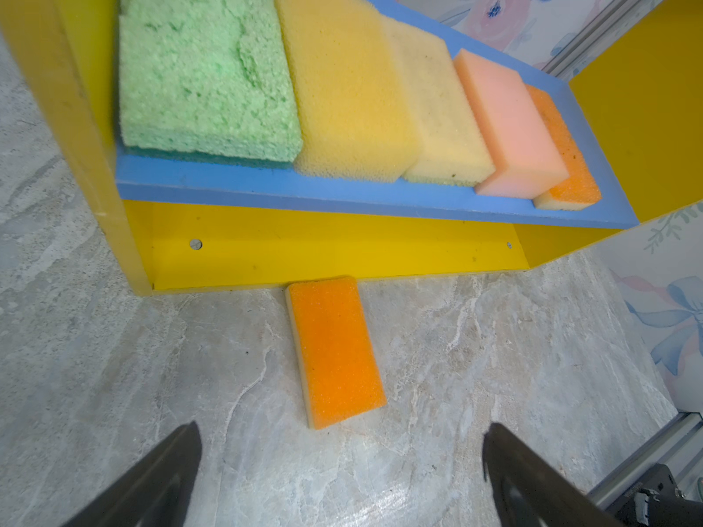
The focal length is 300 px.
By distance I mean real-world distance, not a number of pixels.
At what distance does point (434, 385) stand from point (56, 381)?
1.042ft

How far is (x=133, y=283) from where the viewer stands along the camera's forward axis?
0.198 m

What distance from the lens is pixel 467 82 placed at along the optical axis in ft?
0.725

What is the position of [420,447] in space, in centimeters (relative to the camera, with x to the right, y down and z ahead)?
(6.6, 16.8, 28.5)

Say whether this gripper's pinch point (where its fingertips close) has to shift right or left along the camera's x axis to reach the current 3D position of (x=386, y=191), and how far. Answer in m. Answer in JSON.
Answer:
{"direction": "right", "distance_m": 0.025}

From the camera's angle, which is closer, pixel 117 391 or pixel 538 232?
pixel 117 391

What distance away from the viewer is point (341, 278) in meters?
0.291

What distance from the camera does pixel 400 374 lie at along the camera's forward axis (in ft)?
0.997

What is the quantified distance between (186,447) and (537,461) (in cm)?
9.4

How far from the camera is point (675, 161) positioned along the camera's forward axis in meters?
0.328

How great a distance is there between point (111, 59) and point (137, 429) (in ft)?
0.673

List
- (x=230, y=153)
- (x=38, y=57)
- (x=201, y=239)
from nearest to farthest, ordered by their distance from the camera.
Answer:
(x=38, y=57) < (x=230, y=153) < (x=201, y=239)

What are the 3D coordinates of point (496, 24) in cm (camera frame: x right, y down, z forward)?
(28.8, -44.6, 61.2)

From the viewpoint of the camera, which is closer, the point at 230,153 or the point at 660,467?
the point at 230,153

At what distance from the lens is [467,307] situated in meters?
0.384

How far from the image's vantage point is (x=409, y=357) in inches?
12.45

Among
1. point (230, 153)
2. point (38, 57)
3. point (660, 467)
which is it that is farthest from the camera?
point (660, 467)

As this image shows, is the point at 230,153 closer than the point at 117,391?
Yes

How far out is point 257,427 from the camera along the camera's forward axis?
0.226 m

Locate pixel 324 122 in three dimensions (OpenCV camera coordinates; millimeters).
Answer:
(-13, -61, 139)

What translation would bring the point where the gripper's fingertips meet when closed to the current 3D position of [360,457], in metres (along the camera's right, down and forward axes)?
(0.011, 0.107, 0.162)

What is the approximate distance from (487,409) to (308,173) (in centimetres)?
32.7

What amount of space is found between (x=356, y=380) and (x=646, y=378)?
1.895 ft

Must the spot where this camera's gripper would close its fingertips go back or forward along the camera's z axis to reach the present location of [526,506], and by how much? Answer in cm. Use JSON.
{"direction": "back", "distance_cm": 1.8}

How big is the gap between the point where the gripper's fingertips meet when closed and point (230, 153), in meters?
0.117

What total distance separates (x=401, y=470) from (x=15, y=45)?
327 mm

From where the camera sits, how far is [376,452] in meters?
0.263
